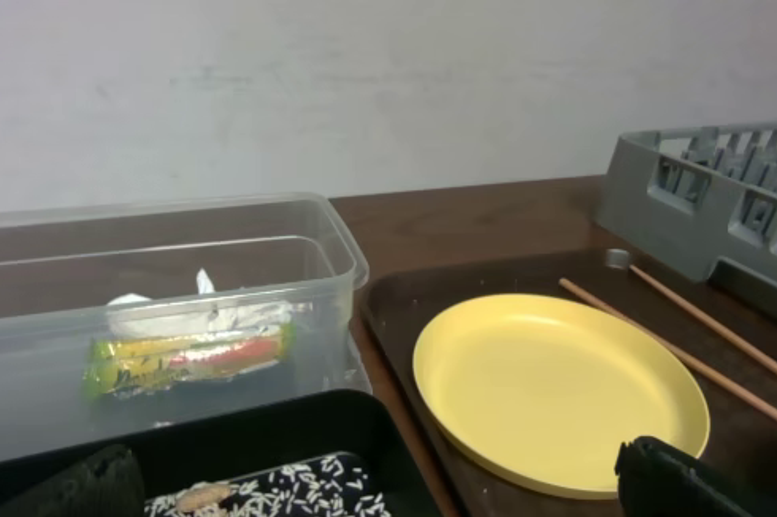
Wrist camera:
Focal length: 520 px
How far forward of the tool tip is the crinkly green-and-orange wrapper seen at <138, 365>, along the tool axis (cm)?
14.2
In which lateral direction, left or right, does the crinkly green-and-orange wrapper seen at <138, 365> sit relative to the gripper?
left
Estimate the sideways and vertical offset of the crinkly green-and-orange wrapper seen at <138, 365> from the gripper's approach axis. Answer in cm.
left by 11.9 / down by 7.6
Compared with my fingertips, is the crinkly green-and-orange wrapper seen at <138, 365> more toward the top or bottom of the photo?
top
